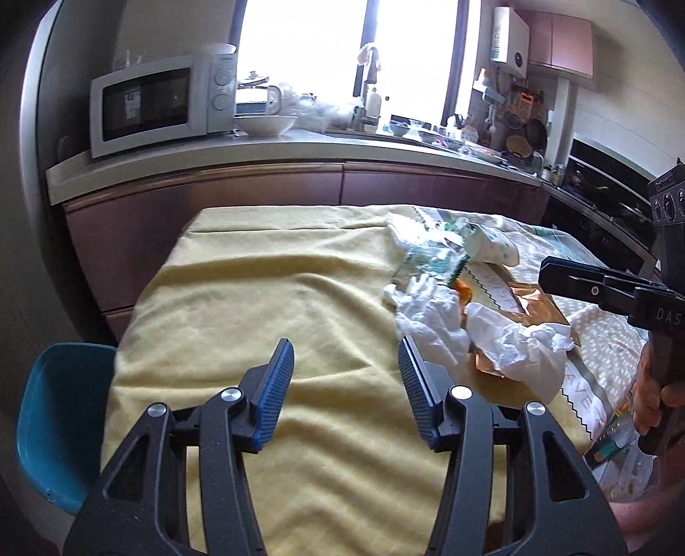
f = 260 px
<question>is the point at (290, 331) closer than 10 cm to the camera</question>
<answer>No.</answer>
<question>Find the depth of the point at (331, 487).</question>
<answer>11.0 cm.</answer>
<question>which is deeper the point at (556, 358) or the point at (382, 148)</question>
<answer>The point at (382, 148).</answer>
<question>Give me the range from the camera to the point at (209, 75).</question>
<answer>47.3 cm.</answer>
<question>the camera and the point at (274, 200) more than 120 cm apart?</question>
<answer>No.</answer>
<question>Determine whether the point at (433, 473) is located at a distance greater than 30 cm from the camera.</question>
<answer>No.</answer>
